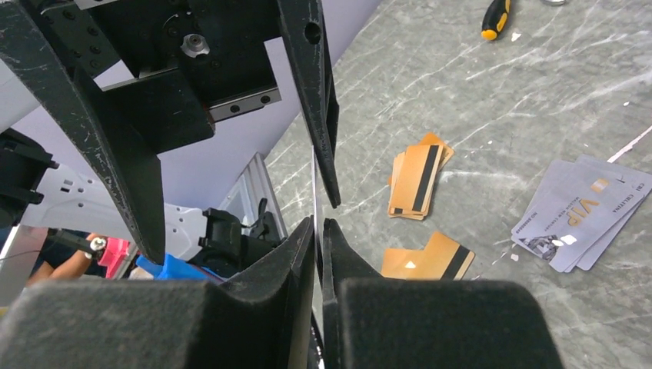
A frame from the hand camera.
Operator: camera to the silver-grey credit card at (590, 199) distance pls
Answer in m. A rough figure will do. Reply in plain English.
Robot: The distance between the lens and the silver-grey credit card at (590, 199) is 0.28 meters.
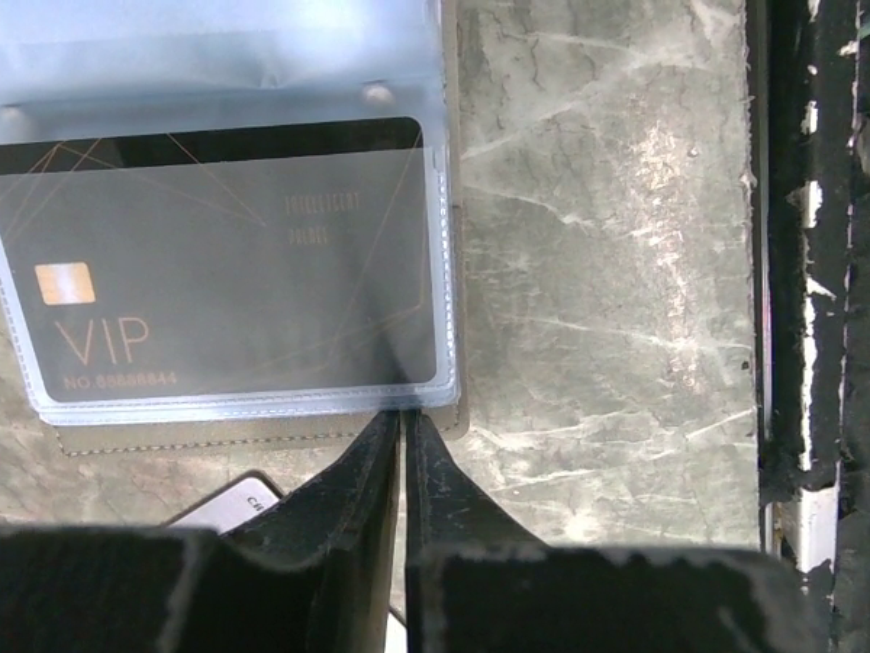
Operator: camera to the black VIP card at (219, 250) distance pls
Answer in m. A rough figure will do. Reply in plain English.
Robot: The distance between the lens and the black VIP card at (219, 250) is 0.12 meters.
